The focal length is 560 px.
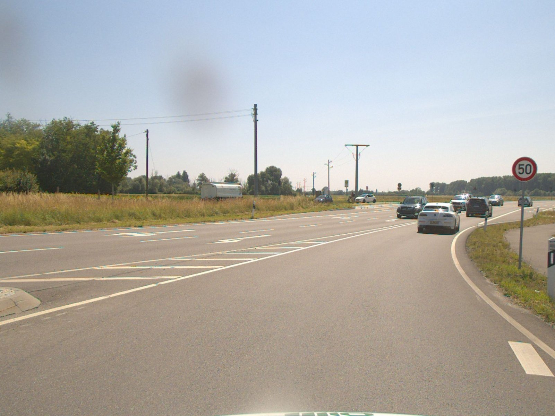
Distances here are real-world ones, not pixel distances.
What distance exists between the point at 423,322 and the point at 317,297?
1961mm

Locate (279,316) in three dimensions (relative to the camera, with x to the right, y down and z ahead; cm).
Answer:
(2, 135, 730)

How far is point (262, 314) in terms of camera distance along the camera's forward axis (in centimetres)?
762

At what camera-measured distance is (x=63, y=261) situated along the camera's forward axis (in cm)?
1208

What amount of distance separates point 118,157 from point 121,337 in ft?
93.3

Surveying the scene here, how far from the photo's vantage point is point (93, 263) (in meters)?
11.9

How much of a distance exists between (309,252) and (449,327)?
9.08 meters

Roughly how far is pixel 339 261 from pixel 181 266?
13.2ft

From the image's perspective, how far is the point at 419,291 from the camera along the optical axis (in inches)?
388

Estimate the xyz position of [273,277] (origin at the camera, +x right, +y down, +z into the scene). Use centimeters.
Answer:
(-8, 128, 1083)

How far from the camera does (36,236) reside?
18162 millimetres

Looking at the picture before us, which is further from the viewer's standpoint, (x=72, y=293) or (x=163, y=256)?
(x=163, y=256)

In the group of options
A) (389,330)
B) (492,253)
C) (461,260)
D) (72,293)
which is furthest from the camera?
(492,253)

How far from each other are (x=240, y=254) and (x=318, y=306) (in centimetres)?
676

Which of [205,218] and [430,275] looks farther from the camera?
[205,218]

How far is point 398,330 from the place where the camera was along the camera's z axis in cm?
685

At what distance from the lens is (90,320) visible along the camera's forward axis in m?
6.77

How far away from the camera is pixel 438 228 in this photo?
2649cm

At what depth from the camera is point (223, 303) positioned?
8158mm

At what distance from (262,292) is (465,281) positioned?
4.57 meters

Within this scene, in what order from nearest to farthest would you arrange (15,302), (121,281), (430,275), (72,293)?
(15,302), (72,293), (121,281), (430,275)

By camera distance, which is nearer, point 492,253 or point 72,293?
point 72,293

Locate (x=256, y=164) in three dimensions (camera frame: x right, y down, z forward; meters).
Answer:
(-2.21, -4.24, 57.95)
